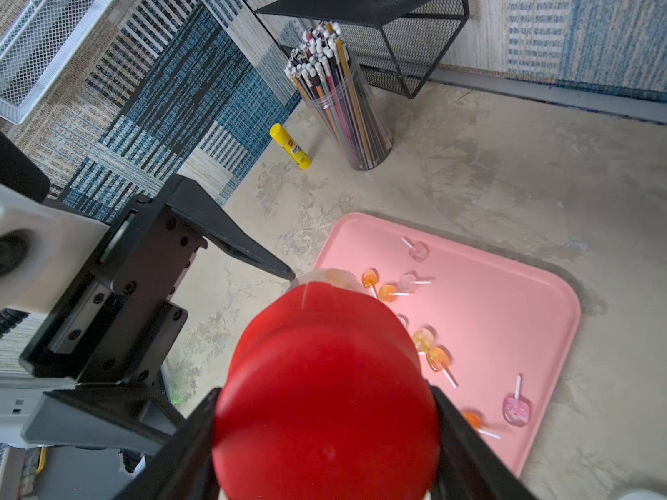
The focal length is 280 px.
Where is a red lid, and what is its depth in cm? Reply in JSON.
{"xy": [326, 428], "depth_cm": 7.6}
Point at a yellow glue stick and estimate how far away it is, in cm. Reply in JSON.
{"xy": [279, 134], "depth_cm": 49.6}
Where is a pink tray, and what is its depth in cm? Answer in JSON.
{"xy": [501, 311], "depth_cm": 29.9}
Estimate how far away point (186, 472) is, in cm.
7.0
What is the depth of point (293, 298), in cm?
10.3
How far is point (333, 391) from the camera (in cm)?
7.8
